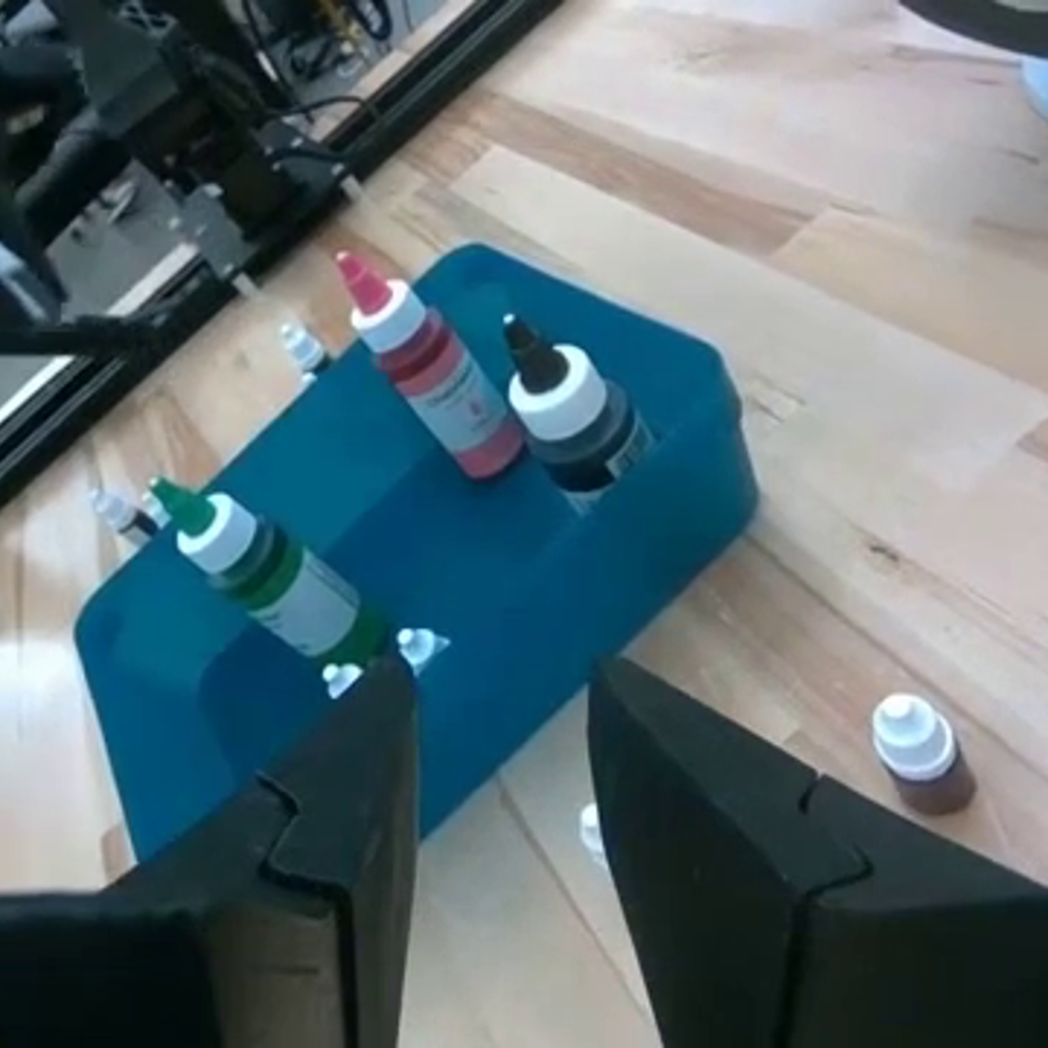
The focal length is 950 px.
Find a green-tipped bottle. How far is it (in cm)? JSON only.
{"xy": [266, 569], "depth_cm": 35.7}
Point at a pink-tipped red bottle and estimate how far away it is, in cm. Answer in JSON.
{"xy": [420, 353], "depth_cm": 38.4}
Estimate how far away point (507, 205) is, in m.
0.568
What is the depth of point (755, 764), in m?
0.077
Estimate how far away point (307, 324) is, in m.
0.624
